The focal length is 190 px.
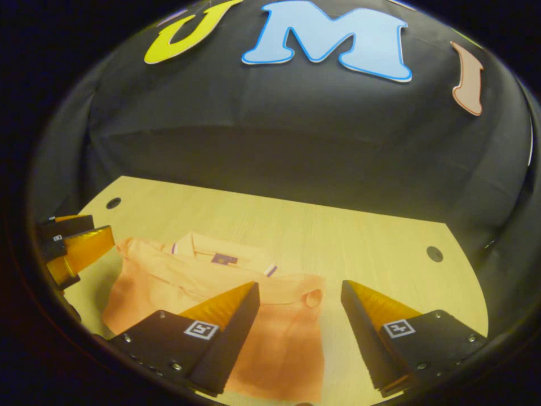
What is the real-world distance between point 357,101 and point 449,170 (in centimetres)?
30.8

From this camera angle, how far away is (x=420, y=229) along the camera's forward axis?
0.327 meters

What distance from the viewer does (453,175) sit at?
0.271 meters

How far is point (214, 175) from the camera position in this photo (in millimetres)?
418

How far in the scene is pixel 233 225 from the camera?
341 mm

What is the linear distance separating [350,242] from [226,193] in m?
0.306

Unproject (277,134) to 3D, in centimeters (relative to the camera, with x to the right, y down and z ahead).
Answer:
(1.0, -15.3, 33.3)

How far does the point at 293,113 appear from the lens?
0.301m

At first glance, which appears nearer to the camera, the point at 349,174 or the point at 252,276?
the point at 252,276

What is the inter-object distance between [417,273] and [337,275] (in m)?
0.168

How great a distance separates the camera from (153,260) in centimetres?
24.9

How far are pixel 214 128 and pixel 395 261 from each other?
478 millimetres

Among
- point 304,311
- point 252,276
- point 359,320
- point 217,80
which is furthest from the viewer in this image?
point 217,80

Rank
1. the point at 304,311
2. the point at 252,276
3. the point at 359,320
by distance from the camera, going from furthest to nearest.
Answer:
the point at 252,276, the point at 304,311, the point at 359,320

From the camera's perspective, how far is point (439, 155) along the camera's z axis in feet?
0.859

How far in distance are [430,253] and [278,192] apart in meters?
0.392

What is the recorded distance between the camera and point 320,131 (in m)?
0.312

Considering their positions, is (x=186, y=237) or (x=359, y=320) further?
(x=186, y=237)

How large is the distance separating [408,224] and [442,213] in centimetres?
15.4

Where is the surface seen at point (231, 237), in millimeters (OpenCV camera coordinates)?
(-73, 69, 318)

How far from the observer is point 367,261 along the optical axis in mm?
266

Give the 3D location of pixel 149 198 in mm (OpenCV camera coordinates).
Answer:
(-326, -15, 399)
